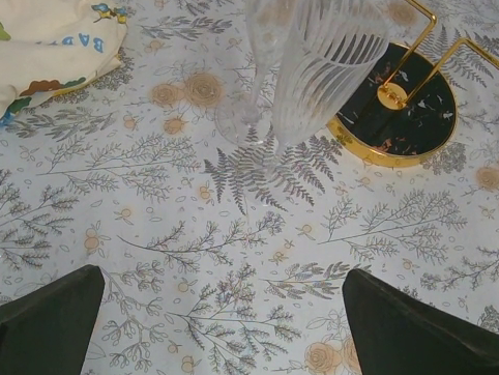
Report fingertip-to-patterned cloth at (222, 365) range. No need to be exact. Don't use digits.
Two hundred twenty-five millimetres.
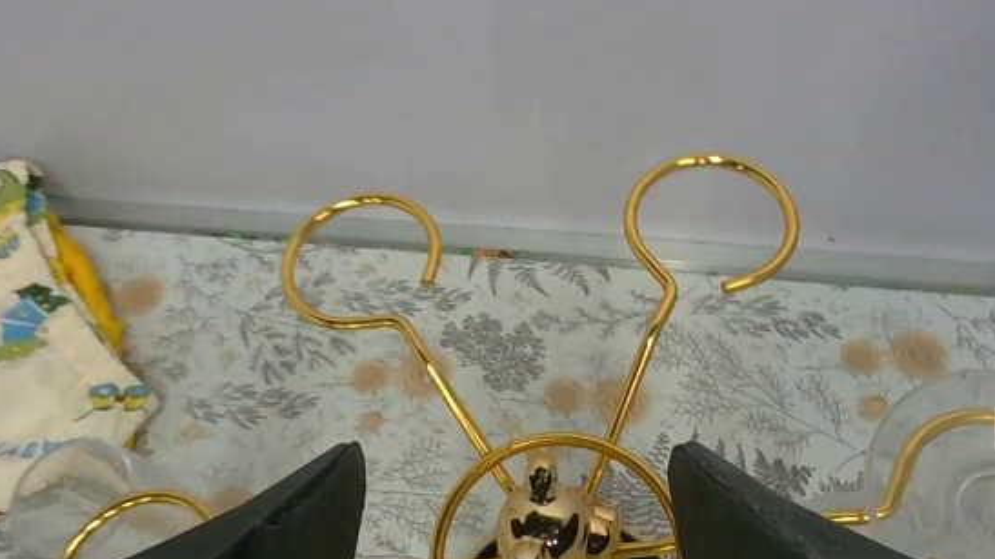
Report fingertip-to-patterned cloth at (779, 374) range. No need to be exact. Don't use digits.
Four hundred eight millimetres.
